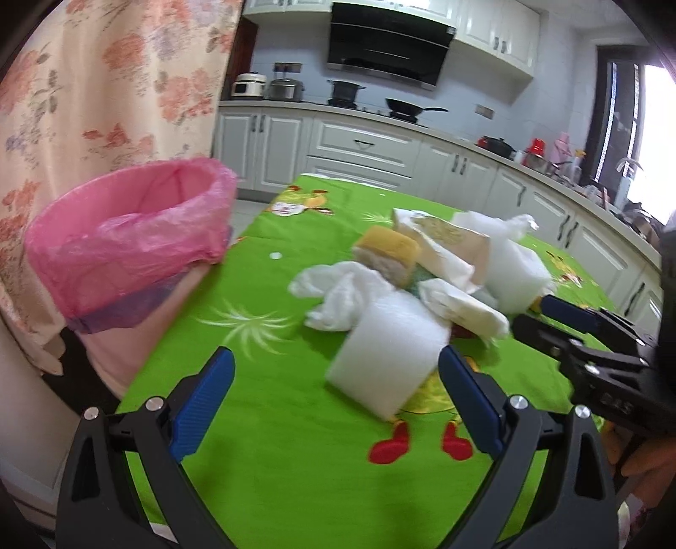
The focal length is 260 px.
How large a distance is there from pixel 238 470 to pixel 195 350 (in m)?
0.091

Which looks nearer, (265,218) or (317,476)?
(317,476)

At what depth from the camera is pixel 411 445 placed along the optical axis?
13.4 centimetres

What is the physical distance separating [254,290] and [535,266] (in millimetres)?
290

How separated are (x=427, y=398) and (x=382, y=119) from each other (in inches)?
66.42

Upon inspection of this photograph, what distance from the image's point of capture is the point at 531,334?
12.6cm

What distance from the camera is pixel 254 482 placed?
0.103m

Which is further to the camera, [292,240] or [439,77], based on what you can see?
[439,77]

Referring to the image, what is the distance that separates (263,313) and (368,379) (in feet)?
0.338

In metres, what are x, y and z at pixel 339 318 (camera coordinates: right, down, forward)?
(0.002, 0.028, 0.180)

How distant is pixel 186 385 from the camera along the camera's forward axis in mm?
77

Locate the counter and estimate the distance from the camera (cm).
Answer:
[296,465], 11.6 cm

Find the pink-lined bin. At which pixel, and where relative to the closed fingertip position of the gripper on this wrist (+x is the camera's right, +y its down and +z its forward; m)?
(131, 237), offset (-0.126, -0.060, -0.008)

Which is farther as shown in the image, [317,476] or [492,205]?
[492,205]

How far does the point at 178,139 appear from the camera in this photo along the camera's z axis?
0.449m

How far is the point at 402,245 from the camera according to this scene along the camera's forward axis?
199mm

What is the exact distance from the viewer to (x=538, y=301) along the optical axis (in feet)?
0.821

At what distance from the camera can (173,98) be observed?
0.370 meters

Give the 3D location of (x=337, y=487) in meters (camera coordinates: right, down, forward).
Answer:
(0.000, 0.115, 0.109)
